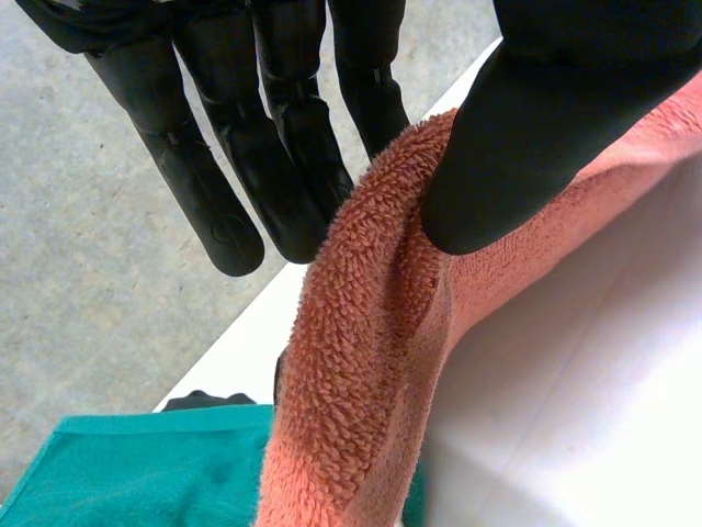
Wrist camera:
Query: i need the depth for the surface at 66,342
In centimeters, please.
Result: 59.5 centimeters
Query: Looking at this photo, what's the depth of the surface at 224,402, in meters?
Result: 0.390 meters
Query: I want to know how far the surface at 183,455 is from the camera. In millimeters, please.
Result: 331 millimeters
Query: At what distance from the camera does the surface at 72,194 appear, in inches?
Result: 23.0 inches
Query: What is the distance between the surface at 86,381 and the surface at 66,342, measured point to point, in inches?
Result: 2.5 inches
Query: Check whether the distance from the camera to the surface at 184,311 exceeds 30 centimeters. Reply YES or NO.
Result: YES
